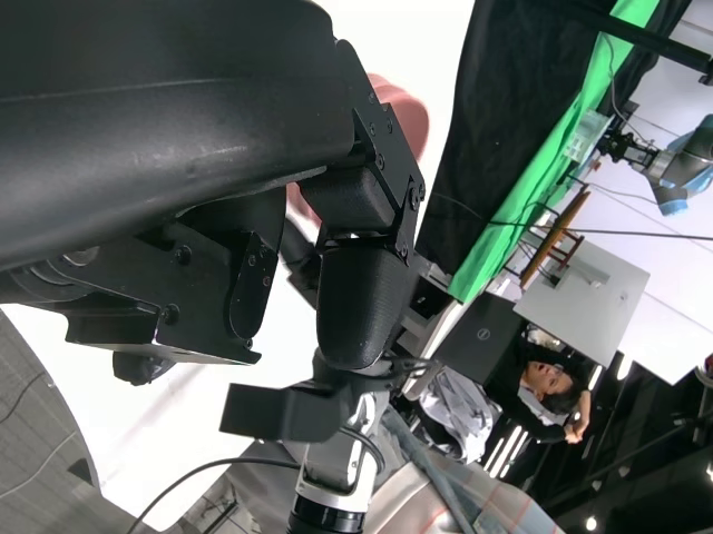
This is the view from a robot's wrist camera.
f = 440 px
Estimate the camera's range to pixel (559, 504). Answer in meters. Approximately 3.624 m.
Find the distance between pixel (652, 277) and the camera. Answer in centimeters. I'd estimate 205.4 cm.
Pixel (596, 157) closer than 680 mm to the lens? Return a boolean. false
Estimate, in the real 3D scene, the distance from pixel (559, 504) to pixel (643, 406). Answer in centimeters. The distance is about 105.9 cm.
